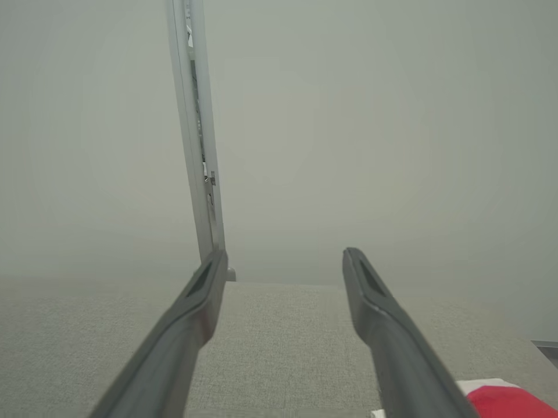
the spot at (124, 315) distance from lens	379 mm
distance from camera to the spot at (541, 383)	276 mm
the spot at (378, 127) camera depth	633 mm
the spot at (464, 267) distance from lens	698 mm
the spot at (178, 172) vs the spot at (393, 337) depth delta	642 mm
camera depth of the spot at (229, 305)	404 mm
